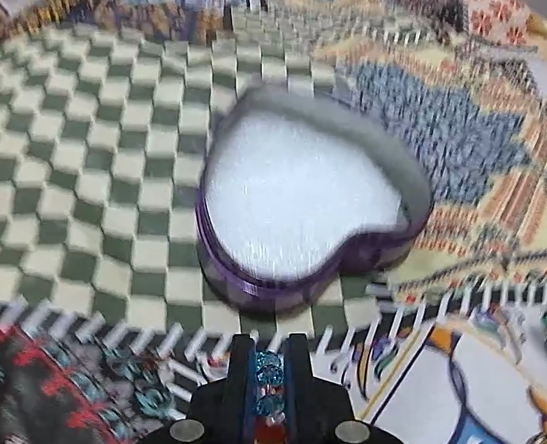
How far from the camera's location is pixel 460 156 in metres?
0.238

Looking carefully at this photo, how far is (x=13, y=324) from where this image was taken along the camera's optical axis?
12.8 cm

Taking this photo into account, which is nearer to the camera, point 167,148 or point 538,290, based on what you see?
point 538,290

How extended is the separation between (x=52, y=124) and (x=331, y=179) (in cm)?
13.5

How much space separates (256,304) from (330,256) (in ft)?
0.116

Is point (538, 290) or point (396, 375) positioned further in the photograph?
point (538, 290)

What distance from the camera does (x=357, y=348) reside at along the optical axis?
160 millimetres

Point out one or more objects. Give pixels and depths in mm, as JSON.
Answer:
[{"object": "patchwork bedspread", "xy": [516, 154], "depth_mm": 219}, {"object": "open heart-shaped box", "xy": [314, 203], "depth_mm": 177}]

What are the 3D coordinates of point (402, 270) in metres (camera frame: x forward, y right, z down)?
(0.186, 0.058, 0.021)

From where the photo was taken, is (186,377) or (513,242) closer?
(186,377)

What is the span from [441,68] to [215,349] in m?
0.276

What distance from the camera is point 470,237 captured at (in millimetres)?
184

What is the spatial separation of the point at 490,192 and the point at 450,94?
4.35 inches

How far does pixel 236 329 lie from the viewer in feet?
0.535

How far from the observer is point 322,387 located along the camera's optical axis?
0.094 metres

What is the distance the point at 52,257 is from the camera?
0.151 metres

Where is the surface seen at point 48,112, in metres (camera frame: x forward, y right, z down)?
(0.186, -0.110, -0.055)

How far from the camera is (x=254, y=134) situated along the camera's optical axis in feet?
0.630
